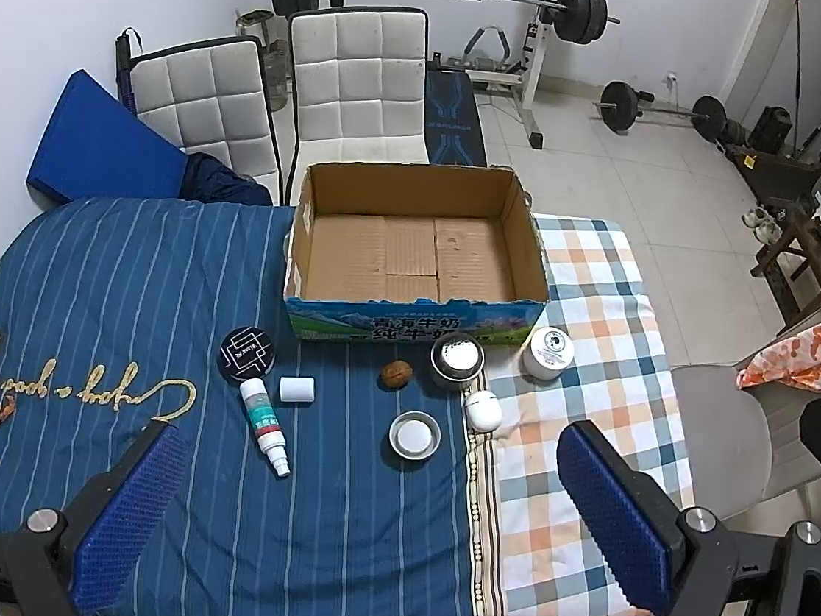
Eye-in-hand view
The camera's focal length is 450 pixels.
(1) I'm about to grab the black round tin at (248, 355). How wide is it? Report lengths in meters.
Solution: 0.079
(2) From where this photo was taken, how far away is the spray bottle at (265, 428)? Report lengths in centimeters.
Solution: 53.3
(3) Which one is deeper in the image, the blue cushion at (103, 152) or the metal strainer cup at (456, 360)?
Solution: blue cushion
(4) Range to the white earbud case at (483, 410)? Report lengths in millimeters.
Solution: 560
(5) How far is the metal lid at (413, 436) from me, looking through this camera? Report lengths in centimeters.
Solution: 53.8
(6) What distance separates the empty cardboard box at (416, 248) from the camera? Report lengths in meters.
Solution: 0.716
